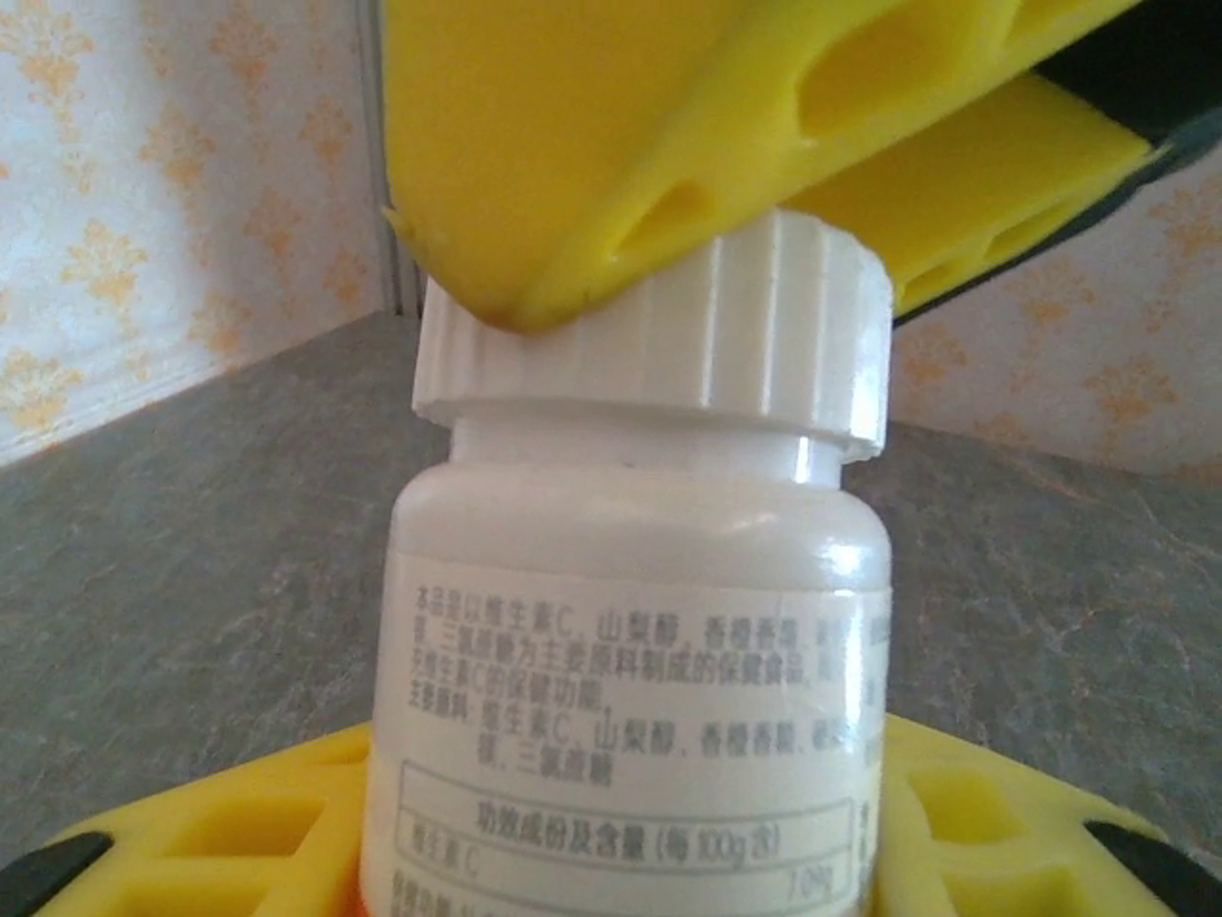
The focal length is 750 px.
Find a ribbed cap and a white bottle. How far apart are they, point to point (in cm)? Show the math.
Ribbed cap: at (760, 329), depth ≈ 5.5 cm
White bottle: at (638, 610), depth ≈ 5.0 cm
Offset in the image plane ≈ 2.2 cm
Depth offset = 5.5 - 5.0 = 0.5 cm
Straight-line distance = √(offset in the image plane² + depth offset²) = √(2.2² + 0.5²) = 2.3 cm
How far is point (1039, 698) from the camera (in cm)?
32.3
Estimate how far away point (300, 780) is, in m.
0.070
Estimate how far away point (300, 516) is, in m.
0.416
